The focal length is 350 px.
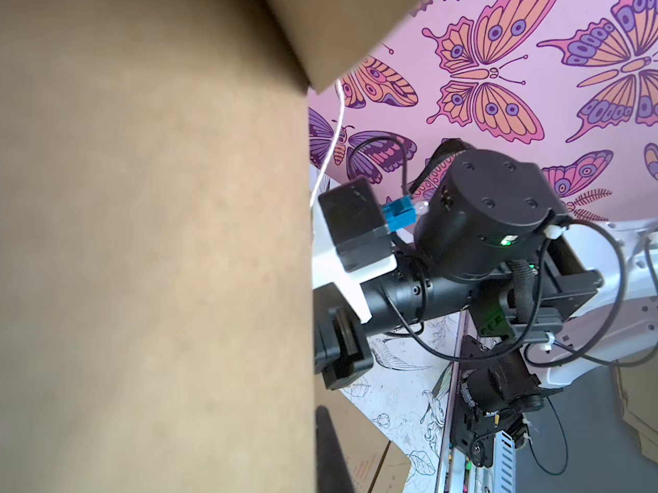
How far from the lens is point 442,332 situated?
0.682 metres

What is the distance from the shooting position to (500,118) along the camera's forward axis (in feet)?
2.089

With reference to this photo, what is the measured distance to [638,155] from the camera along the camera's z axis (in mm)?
599

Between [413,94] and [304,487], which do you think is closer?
[304,487]

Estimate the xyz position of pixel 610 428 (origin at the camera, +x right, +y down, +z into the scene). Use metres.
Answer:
(0.543, 0.328, 0.727)

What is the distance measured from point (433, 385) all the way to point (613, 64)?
1.787 feet

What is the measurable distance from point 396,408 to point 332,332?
0.402 metres

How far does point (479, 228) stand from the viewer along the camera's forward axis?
20.8 cm

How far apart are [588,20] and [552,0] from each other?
0.191 ft

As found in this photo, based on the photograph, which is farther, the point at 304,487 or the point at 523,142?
the point at 523,142

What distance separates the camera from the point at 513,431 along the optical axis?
62.1cm

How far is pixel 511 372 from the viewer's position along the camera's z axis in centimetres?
53.2

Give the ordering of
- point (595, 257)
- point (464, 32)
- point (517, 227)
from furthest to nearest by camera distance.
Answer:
1. point (464, 32)
2. point (595, 257)
3. point (517, 227)

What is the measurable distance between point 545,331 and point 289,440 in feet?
0.929

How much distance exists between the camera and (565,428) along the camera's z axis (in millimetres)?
678

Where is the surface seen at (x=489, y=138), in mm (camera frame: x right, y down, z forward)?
(299, -192, 665)

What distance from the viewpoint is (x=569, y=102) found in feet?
1.925

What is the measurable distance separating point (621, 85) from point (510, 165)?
49.1 cm

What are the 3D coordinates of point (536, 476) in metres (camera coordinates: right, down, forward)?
(0.332, 0.344, 0.599)

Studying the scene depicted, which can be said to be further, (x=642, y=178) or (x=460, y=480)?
(x=642, y=178)

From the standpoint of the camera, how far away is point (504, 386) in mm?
542

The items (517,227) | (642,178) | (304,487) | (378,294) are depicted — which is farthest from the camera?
(642,178)

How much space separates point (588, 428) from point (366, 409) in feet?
1.540
